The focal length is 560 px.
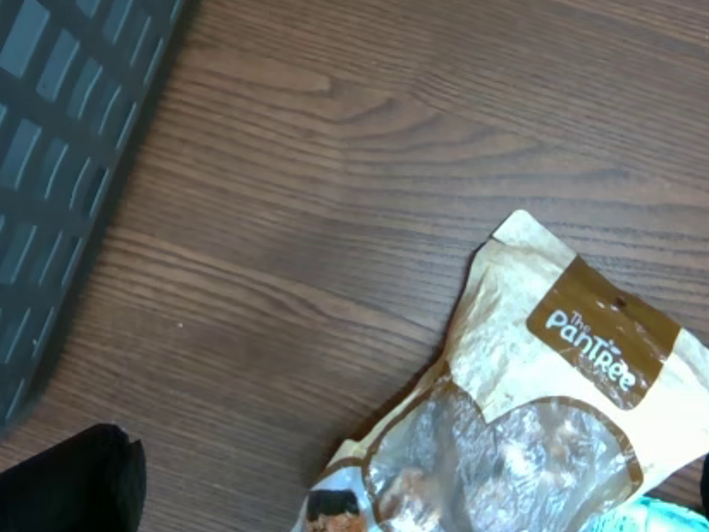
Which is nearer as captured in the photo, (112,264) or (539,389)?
(539,389)

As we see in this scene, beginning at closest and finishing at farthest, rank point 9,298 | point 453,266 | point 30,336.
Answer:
point 9,298 < point 30,336 < point 453,266

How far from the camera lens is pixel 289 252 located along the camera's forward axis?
329 mm

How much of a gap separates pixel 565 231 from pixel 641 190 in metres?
0.05

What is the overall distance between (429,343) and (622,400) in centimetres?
10.6

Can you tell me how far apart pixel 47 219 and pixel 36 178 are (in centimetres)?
2.4

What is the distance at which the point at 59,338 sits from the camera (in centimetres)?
31.6

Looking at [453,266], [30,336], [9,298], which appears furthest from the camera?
[453,266]

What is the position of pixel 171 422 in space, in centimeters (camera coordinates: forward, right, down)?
(32.4, -10.2, 8.8)

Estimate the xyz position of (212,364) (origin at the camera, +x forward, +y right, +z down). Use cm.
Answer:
(32.5, -7.9, 5.6)

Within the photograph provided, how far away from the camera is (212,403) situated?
0.32 m

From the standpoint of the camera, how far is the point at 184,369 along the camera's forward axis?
0.33 metres

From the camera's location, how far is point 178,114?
1.122ft

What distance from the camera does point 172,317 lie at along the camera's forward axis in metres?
0.33

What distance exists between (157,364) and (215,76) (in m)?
0.17

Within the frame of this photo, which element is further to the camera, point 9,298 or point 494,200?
point 494,200

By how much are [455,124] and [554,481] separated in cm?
20.6

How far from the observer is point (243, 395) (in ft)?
1.06

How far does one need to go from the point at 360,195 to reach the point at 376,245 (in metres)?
0.03

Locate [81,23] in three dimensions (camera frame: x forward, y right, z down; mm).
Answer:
(222, -104, -93)

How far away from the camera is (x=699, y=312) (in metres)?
0.31

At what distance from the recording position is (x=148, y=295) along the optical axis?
33.2cm

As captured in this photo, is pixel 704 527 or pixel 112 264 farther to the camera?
pixel 112 264
